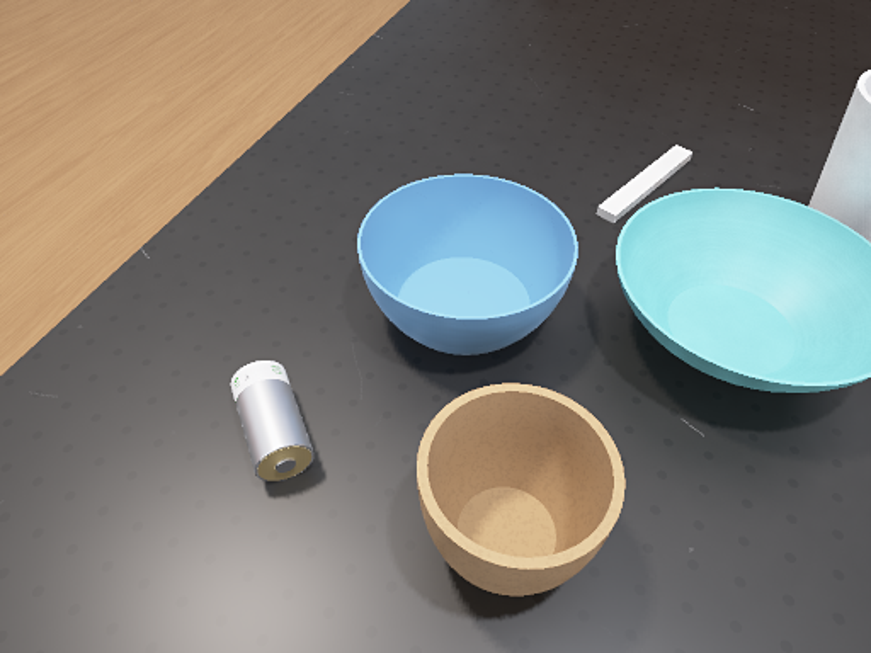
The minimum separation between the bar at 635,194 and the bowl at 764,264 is 1.8 inches.
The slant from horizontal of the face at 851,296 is 49°.
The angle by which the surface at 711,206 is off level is 61°.
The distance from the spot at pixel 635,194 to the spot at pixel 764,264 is 3.7 inches.
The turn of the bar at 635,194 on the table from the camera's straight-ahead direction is 43°.
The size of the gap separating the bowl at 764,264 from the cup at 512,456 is 2.7 inches.
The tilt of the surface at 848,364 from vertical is 42°.
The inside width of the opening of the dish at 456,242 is 4.2 inches.
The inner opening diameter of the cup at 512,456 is 2.6 inches.
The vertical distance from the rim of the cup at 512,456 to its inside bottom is 2.1 inches.
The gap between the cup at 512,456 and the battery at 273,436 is 2.2 inches.
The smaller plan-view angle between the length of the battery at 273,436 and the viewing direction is 24°.
